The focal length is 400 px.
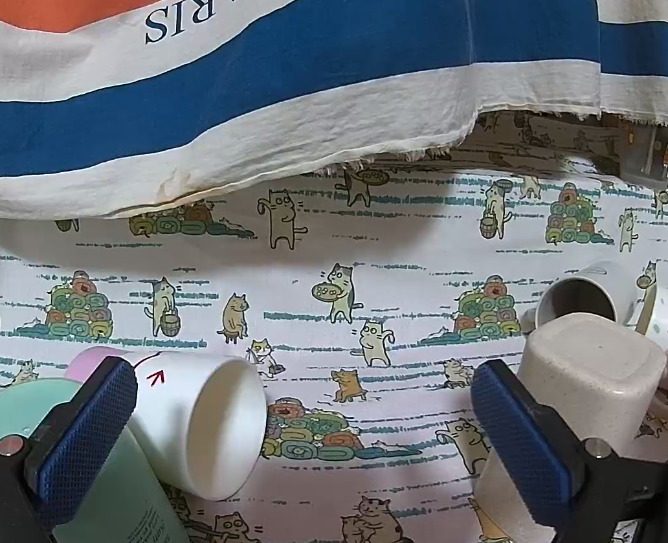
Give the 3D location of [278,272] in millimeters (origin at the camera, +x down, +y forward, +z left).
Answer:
(1, 343, 48)

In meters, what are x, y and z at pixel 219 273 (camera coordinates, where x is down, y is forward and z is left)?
(0.002, 0.336, 0.100)

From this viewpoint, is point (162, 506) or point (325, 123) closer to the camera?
point (162, 506)

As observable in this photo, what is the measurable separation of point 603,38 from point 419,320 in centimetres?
39.6

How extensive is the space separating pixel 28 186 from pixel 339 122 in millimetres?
230

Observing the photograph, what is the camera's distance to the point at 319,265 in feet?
1.14

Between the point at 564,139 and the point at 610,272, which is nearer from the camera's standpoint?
the point at 610,272

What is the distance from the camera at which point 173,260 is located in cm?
32.8

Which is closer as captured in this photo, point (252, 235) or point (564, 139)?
point (252, 235)

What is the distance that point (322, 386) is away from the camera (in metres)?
0.30

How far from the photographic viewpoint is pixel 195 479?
16.2 cm

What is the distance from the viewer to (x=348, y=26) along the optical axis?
199 millimetres

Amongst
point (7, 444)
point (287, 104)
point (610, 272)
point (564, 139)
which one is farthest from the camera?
point (564, 139)

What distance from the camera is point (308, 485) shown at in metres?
0.20

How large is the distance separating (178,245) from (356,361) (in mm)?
182

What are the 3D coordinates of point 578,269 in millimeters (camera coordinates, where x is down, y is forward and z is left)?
(2, 381, -272)

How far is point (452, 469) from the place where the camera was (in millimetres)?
214

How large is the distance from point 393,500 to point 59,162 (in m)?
0.31

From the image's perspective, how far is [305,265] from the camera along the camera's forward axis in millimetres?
345

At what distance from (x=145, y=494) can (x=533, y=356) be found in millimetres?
168

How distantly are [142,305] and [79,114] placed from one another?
176 mm

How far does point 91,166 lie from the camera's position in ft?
0.78

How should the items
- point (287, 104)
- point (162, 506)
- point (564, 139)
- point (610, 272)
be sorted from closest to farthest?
point (162, 506), point (287, 104), point (610, 272), point (564, 139)
